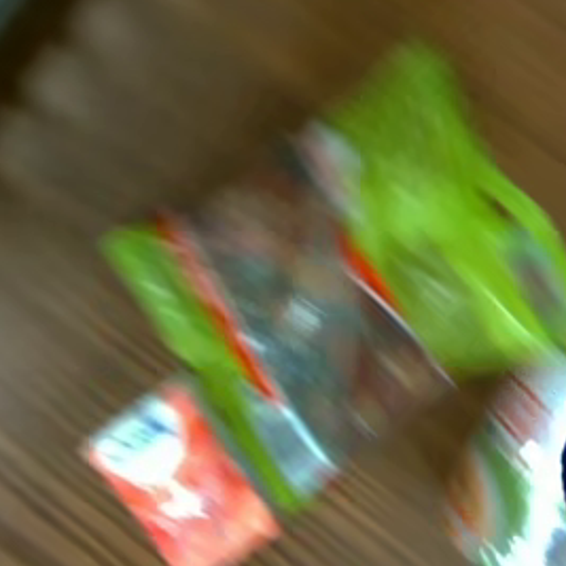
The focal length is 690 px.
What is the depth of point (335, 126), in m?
0.305
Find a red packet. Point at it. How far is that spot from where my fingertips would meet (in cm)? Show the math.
Where the fingertips would meet: pixel (219, 451), depth ≈ 9.5 cm
Red packet: pixel (174, 478), depth ≈ 28.3 cm
Forward = object depth - fingertip depth = 28.3 - 9.5 = 18.8 cm
Right of the fingertips ≈ -2.0 cm
Down from the fingertips ≈ 7.8 cm
Total distance = sqrt(forward^2 + right^2 + down^2) = sqrt(18.8^2 + (-2.0)^2 + 7.8^2) = 20.5 cm
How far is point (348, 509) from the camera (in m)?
0.315
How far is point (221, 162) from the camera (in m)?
0.317
